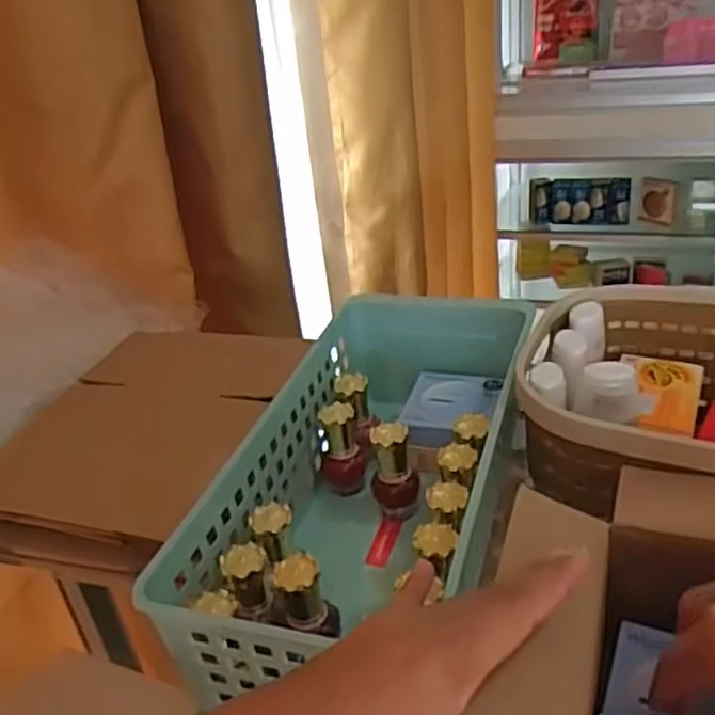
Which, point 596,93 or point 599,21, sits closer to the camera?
point 596,93

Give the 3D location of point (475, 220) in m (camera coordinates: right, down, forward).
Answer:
(0.231, -0.269, 1.467)

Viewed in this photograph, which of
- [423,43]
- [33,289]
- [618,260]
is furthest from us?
[618,260]

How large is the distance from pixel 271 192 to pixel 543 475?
0.44 m

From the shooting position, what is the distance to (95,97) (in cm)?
60.8

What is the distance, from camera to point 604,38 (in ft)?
5.98

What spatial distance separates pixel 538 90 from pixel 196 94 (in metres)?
1.22

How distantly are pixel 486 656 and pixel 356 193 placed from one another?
89.8 centimetres

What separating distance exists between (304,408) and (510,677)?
0.787ft

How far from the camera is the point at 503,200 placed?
2.06 m

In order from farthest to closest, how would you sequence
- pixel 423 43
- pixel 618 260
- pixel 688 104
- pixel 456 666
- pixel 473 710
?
pixel 618 260 → pixel 688 104 → pixel 423 43 → pixel 473 710 → pixel 456 666

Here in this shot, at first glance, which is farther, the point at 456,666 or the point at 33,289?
the point at 33,289

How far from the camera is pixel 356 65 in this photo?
0.98 m

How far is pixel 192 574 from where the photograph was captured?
14.15 inches

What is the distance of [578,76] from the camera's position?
5.310 feet

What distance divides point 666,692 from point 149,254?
553 millimetres

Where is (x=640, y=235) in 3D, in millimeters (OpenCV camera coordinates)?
(655, -282, 1729)

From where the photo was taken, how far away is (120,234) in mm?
667

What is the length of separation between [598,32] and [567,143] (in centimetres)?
33.2

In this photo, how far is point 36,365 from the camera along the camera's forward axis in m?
0.59

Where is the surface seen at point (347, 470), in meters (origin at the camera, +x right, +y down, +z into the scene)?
(-0.006, 0.072, 0.478)

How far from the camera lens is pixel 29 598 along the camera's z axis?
0.78 meters

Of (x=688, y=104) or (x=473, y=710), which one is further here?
(x=688, y=104)
